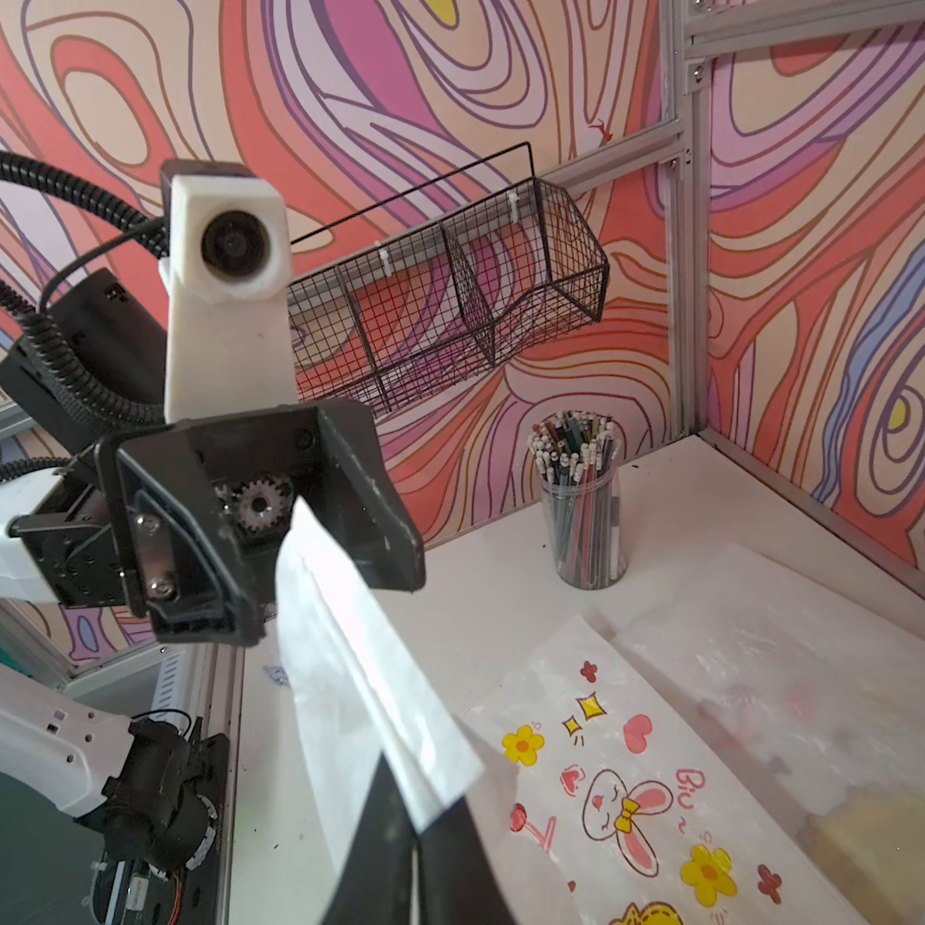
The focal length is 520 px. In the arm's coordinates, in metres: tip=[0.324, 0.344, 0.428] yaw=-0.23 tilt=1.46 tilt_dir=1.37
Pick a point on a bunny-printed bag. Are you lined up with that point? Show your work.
Bunny-printed bag: at (619, 792)
Going straight down, the gripper lands at: (414, 757)
Offset right in the image: about 0.078 m
Offset up in the image: about 0.177 m, ignoring height (the point only appears below the landing spot because of the viewpoint)
Image right, in the arm's axes = (cos(yaw), sin(yaw)) = (cos(-0.23), sin(-0.23)) = (0.974, -0.228)
Image up, in the arm's axes = (-sin(yaw), cos(yaw)) = (0.228, 0.974)
Move = offset right * image right + offset up * image up = 0.078 * (0.974, -0.228) + 0.177 * (0.228, 0.974) = (0.116, 0.155) m
Goal = tip + move = (0.324, 0.344) + (0.116, 0.155) = (0.440, 0.499) m
Distance to move = sqrt(0.116^2 + 0.155^2) = 0.194 m
Lined up (within 0.02 m)? 0.194 >= 0.02, so no
